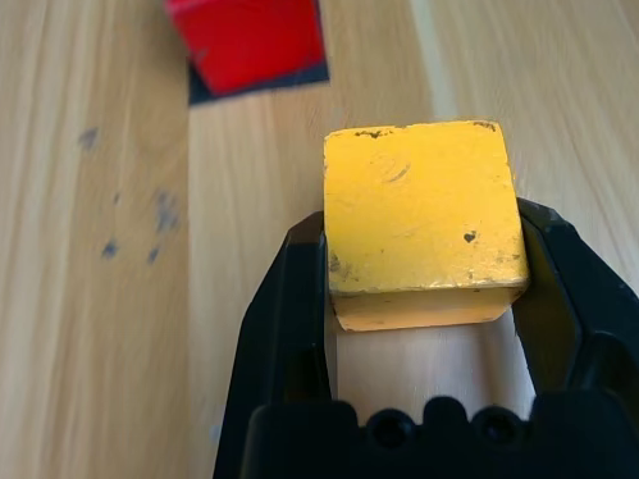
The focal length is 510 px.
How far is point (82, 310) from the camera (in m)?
0.152
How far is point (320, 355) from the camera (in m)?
0.080
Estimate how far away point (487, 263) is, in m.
0.102
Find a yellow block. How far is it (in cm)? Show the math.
Position in the image: (421, 222)
Edge pixels: (324, 232), (519, 217)
Size in the image = sqrt((519 - 324)**2 + (232 - 217)**2) = 196 px
Physical size ~ 4.1 cm
Distance from the camera = focal length * physical size / size in the image = 510 * 4.1 / 196 = 10.7 cm
